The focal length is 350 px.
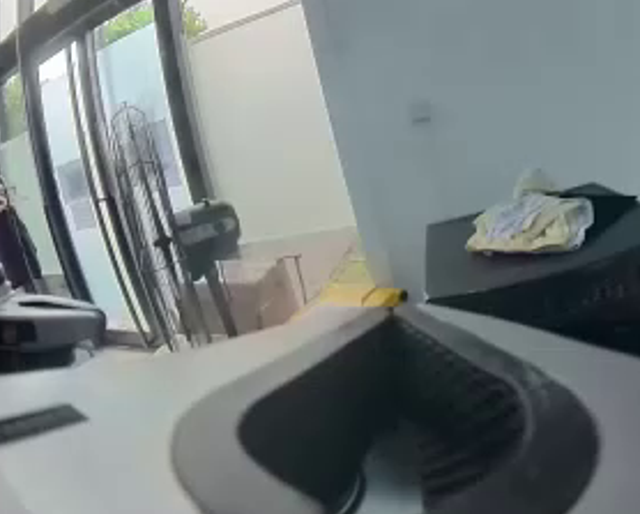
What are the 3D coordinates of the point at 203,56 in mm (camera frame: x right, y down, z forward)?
(-737, -1116, 1809)

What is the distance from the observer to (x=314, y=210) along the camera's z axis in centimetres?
192.0

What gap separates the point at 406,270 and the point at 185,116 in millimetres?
1520

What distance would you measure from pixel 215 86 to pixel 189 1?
0.582 meters

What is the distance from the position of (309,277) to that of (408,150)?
3.018ft

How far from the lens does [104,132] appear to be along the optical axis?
2.196 meters

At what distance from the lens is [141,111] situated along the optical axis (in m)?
2.056

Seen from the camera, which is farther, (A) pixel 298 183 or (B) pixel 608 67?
(A) pixel 298 183

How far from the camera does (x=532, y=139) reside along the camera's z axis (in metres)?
1.134

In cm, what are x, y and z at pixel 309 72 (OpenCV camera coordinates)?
(-8.2, -92.9, 162.4)

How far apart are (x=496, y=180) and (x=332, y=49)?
872 millimetres

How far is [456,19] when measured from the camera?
1041 mm

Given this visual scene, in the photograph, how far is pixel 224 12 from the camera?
166.6 centimetres

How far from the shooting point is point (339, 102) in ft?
4.347

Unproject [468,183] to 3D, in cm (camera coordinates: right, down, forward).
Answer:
(59.1, -27.3, 128.8)

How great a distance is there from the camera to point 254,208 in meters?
2.054

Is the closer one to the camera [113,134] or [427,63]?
[427,63]

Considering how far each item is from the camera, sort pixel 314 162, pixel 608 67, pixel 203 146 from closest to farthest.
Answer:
1. pixel 608 67
2. pixel 314 162
3. pixel 203 146

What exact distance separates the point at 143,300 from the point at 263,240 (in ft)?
3.688

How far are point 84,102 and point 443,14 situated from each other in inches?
96.79

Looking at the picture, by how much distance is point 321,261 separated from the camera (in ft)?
6.602

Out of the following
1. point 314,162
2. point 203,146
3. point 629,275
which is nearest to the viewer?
point 629,275

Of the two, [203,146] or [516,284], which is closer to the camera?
[516,284]
